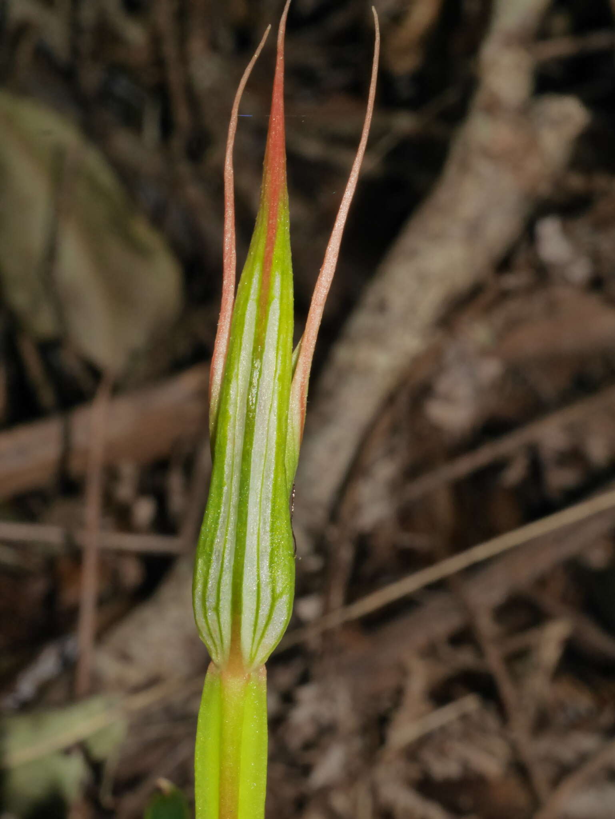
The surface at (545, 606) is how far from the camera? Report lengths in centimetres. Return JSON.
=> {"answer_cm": 16.5}
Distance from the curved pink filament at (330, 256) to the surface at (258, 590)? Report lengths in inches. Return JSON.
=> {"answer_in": 1.0}
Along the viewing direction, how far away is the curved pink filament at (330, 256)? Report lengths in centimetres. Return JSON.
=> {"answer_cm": 8.4}
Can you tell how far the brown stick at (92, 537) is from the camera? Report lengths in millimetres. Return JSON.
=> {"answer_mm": 155}
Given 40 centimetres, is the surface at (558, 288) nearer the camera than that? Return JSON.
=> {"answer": true}
